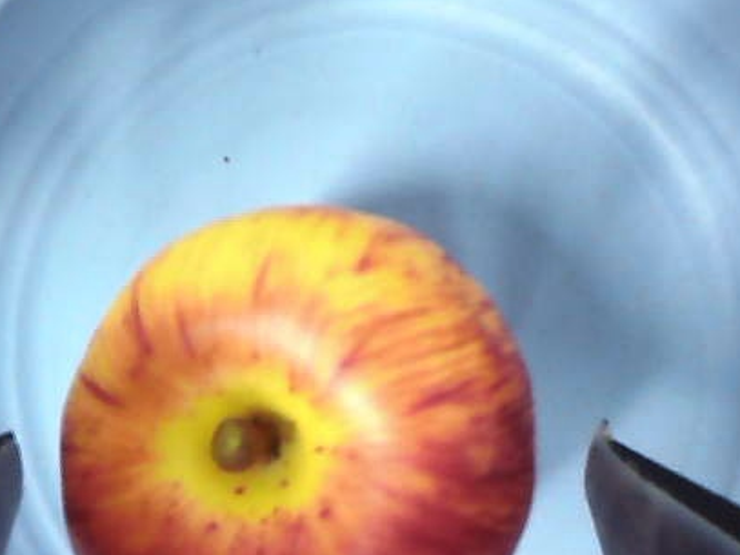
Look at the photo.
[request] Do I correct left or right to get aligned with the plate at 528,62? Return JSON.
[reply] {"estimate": "right"}
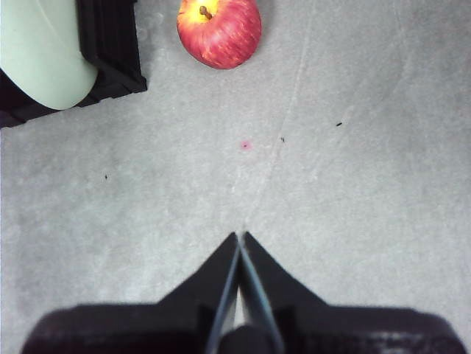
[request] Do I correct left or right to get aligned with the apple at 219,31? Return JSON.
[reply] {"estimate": "left"}
